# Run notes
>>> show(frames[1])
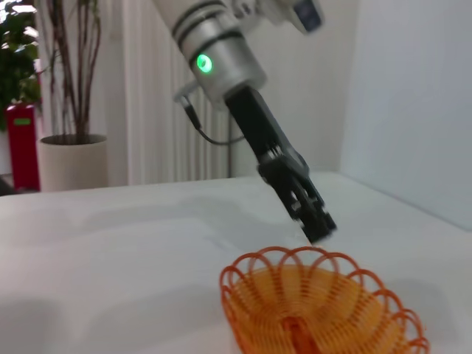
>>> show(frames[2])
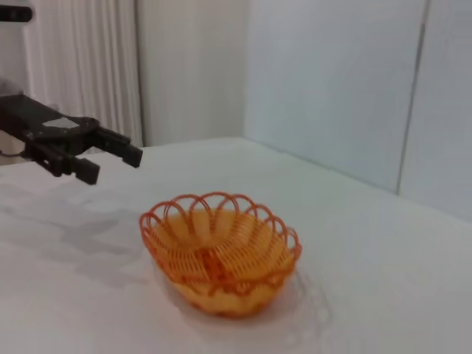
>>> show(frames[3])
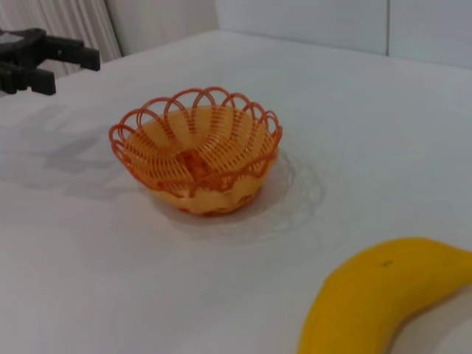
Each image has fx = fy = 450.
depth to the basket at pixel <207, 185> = 28.4 centimeters
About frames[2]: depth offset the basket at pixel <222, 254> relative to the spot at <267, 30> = -39.0 centimeters
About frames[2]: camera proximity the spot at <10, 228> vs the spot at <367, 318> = The spot at <367, 318>
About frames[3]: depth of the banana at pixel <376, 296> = 20.2 centimeters
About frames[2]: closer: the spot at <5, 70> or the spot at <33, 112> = The spot at <33, 112>
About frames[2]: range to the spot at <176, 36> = 149.2 centimeters
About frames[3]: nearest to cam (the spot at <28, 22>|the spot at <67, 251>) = The spot at <67, 251>
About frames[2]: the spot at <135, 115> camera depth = 191.8 centimeters
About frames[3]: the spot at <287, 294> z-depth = 23.9 centimeters
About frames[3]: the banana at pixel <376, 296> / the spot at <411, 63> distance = 38.4 centimeters
